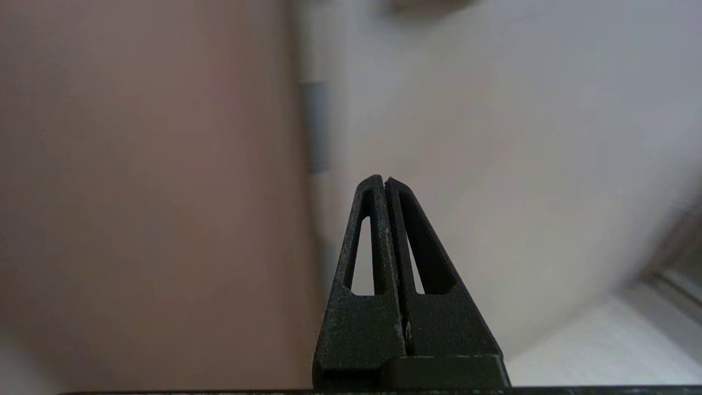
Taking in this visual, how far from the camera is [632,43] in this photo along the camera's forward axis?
0.420 metres

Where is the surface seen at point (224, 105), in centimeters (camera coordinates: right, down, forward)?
(-12.7, -9.8, 35.6)

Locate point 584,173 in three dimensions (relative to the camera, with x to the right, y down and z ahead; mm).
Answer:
(368, -48, 555)

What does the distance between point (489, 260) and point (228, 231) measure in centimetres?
41.6

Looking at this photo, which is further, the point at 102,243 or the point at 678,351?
the point at 678,351

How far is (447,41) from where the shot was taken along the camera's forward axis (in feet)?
1.077

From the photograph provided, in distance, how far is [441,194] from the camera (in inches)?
17.66

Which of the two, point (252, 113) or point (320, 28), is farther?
point (252, 113)

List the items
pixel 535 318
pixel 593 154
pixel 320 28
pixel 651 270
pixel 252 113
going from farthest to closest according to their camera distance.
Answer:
1. pixel 651 270
2. pixel 535 318
3. pixel 593 154
4. pixel 252 113
5. pixel 320 28

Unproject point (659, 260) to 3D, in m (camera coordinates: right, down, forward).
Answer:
(0.895, 0.165, 1.022)

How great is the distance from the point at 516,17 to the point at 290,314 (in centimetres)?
50.2

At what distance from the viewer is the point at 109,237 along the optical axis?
1.278 feet

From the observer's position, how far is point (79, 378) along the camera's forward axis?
1.401ft

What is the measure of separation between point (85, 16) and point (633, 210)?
939mm

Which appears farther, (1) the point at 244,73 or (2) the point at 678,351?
(2) the point at 678,351

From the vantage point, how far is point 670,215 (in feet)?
2.876

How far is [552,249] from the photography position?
0.675m

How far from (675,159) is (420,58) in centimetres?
66.7

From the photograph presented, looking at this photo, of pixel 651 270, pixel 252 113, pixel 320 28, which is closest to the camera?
pixel 320 28

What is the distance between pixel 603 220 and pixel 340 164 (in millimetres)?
615

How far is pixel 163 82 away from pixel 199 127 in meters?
0.052

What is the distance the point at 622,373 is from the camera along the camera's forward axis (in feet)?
2.980

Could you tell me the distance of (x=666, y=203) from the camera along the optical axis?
80.5 centimetres
